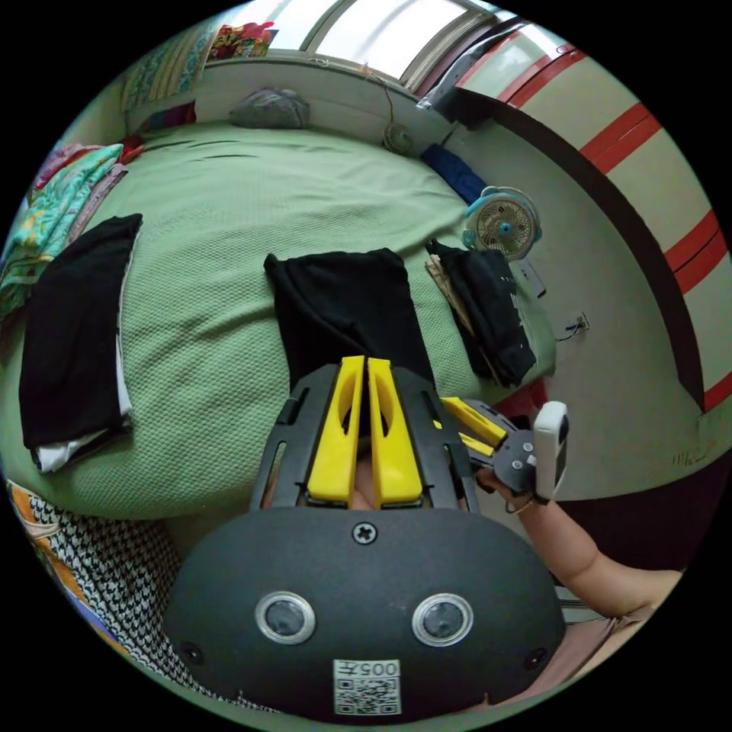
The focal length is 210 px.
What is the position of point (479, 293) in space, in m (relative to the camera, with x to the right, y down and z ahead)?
(0.265, -0.191, 0.465)

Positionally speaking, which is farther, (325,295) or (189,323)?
(325,295)

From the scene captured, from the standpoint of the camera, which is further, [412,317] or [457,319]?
[457,319]

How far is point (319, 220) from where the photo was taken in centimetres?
43.7

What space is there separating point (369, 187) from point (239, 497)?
3.145ft

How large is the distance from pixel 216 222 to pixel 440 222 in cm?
72.7

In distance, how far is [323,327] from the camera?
33.4 centimetres

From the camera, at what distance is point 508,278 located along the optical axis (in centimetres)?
53.6

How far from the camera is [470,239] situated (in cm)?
72.6

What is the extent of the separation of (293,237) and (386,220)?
31.2cm

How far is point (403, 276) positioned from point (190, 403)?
45.2cm

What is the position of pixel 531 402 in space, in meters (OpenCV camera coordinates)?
(0.831, 0.156, 0.923)

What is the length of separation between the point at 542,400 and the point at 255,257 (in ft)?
4.766

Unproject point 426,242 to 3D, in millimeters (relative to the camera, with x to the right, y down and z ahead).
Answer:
(168, -391, 564)

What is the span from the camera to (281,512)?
0.169ft

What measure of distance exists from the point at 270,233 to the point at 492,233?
2.706ft

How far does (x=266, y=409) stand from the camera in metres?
0.288

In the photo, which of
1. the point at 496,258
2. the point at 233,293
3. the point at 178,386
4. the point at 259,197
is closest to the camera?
the point at 178,386

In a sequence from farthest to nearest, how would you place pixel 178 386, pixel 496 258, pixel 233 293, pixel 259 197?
pixel 496 258 > pixel 259 197 > pixel 233 293 > pixel 178 386

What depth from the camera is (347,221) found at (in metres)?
0.480

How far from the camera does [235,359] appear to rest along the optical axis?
282 millimetres

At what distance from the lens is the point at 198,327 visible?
0.263 meters

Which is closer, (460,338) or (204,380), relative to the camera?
(204,380)
